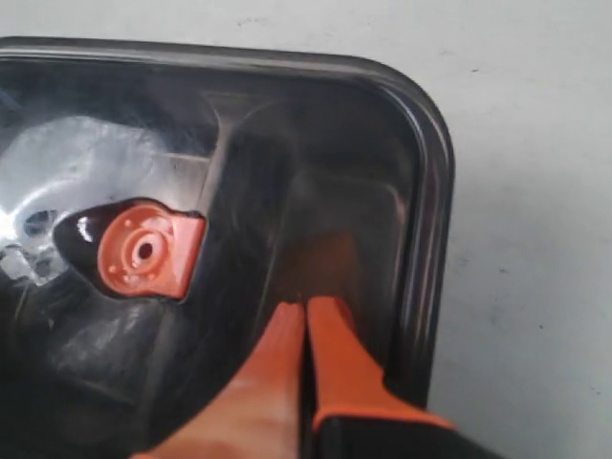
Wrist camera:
Input: is the lid near (421,143) closer than 300 millimetres to the camera
[a] Yes
[b] No
Output: [a] Yes
Input: Who's closer to the camera, the surface at (339,384) or the valve near (143,251)?
[a] the valve near (143,251)
[b] the surface at (339,384)
Output: [b] the surface at (339,384)
Input: Estimate, in the real 3D scene, the distance from the surface at (72,29) to the lid near (421,143).
[a] 792 millimetres
[b] 267 millimetres
[c] 460 millimetres
[d] 155 millimetres
Output: [b] 267 millimetres
Input: What is the distance between the camera and the surface at (111,248)?
[a] 158 millimetres
[b] 265 millimetres
Output: [a] 158 millimetres
Input: Who's farther from the camera here, the surface at (163,296) or the surface at (506,282)?
[a] the surface at (163,296)
[b] the surface at (506,282)
Output: [b] the surface at (506,282)
Input: Compute the depth of the surface at (464,391) in camera coordinates.
[a] 182 millimetres
[b] 91 millimetres
Output: [a] 182 millimetres
Input: Find the difference in distance from the camera, the surface at (72,29) versus the surface at (598,405).
[a] 139 millimetres
[b] 67 millimetres
[c] 32 millimetres
Output: [a] 139 millimetres
Input: Could you tell me how far apart the valve near (143,251) and the surface at (111,248) really are (mm)? A rough figure will do.
Output: 12 millimetres
